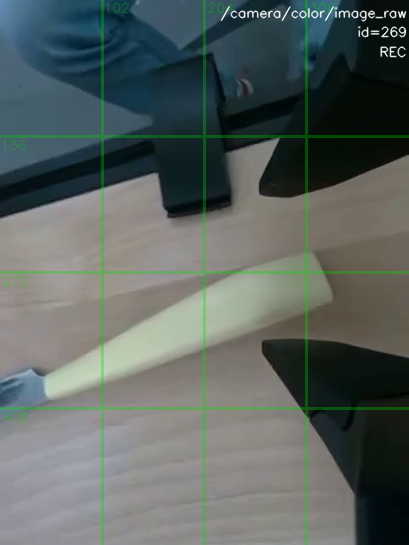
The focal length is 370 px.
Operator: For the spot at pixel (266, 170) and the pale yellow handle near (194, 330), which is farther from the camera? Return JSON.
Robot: {"estimate": "pale yellow handle near (194, 330)"}
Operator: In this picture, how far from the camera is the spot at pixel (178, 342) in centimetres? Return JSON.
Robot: {"estimate_cm": 12.8}
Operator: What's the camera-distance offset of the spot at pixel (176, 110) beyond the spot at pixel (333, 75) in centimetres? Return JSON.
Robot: {"estimate_cm": 7.7}
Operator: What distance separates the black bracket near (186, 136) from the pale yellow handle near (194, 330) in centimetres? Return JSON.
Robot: {"estimate_cm": 7.1}
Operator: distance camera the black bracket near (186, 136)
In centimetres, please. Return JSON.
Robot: {"estimate_cm": 14.0}
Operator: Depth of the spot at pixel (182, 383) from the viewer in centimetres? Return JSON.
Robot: {"estimate_cm": 13.1}
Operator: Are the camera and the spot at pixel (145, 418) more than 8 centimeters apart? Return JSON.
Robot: {"estimate": true}
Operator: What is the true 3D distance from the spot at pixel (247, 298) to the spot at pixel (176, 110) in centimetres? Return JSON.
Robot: {"estimate_cm": 7.5}
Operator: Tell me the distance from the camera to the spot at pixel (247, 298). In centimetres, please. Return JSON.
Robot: {"estimate_cm": 12.5}
